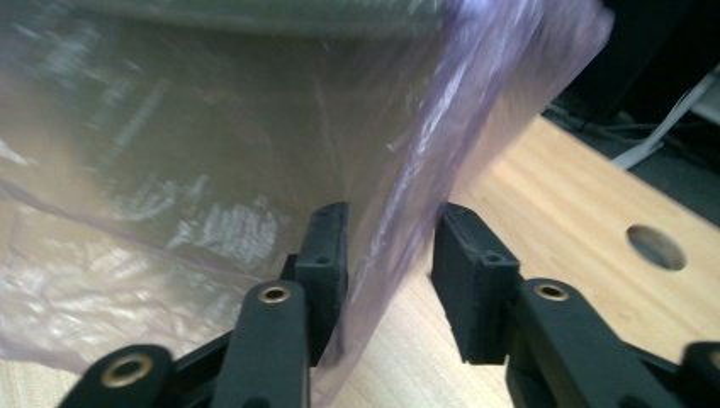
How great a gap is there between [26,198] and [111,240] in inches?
2.53

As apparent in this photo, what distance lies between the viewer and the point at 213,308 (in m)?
0.226

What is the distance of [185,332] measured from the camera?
0.215 m

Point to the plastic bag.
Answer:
[213, 170]

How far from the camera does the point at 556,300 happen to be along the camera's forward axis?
6.3 cm

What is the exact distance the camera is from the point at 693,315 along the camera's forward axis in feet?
0.915

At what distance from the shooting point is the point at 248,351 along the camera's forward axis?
0.053 metres

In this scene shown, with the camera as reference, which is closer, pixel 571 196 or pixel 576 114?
pixel 571 196

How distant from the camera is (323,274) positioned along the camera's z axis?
0.072m

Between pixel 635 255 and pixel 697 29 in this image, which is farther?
pixel 697 29

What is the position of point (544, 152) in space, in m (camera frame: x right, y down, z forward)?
(0.200, -0.057, 0.396)

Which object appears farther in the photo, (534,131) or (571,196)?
(534,131)

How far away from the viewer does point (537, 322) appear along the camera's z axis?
0.194ft

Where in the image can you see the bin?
(255, 7)

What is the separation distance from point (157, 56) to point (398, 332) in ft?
0.768

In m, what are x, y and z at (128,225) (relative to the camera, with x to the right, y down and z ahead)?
(-0.156, 0.014, 0.249)

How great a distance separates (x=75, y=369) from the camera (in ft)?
0.629

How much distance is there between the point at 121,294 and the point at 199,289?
44 millimetres

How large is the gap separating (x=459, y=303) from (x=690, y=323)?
30.3 cm
